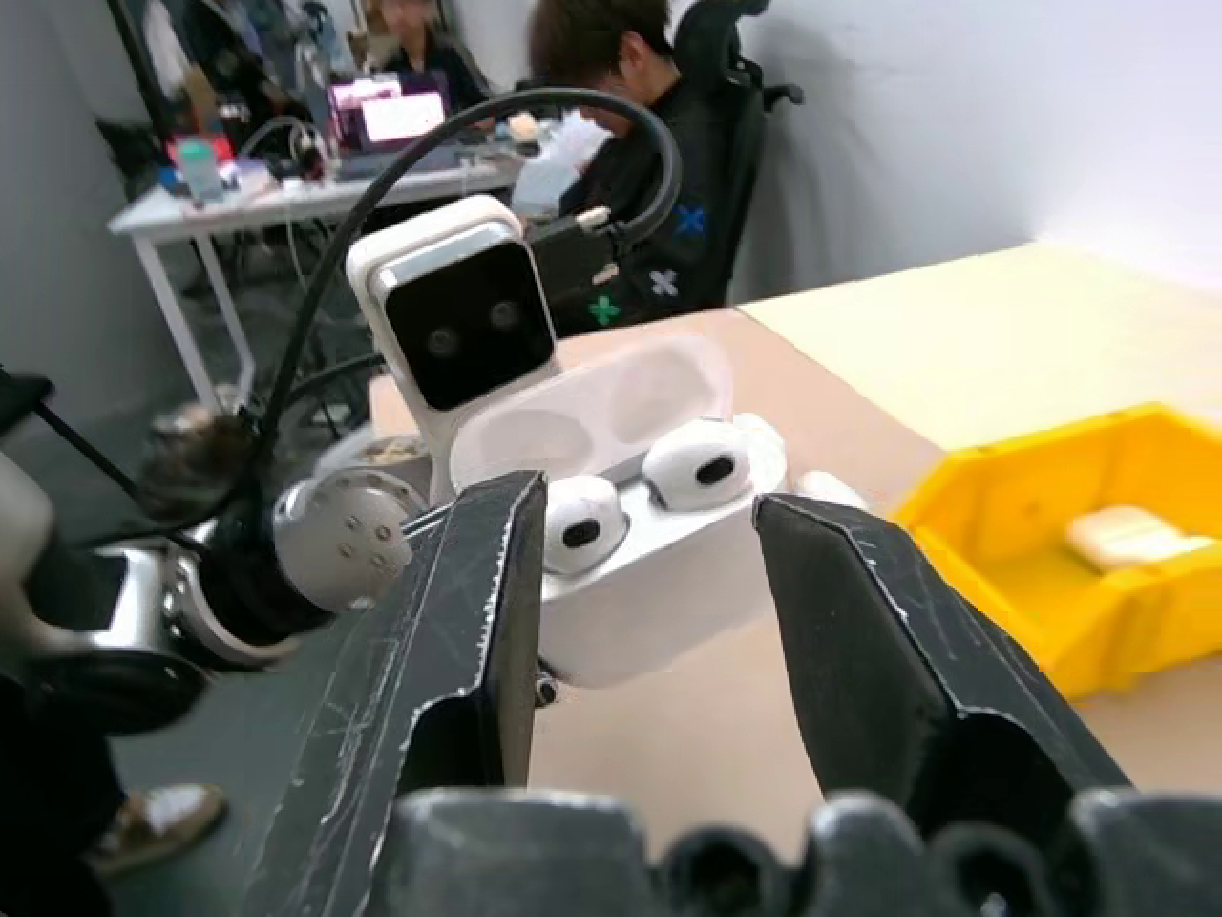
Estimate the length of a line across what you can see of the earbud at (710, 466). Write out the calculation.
True span ≈ 2.4 cm
Edges: (642, 466), (749, 466)
Apparent span = 749 - 642 = 107 px
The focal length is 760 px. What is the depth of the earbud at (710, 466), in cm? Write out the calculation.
Depth = focal length × true span / apparent span = 760 × 2.4 / 107 = 17.0 cm
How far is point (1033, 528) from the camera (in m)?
0.392
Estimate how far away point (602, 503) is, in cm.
16.2
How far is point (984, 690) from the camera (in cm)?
5.9
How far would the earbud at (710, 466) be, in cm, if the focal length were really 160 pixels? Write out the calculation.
Depth = focal length × true span / apparent span = 160 × 2.4 / 107 = 3.6 cm
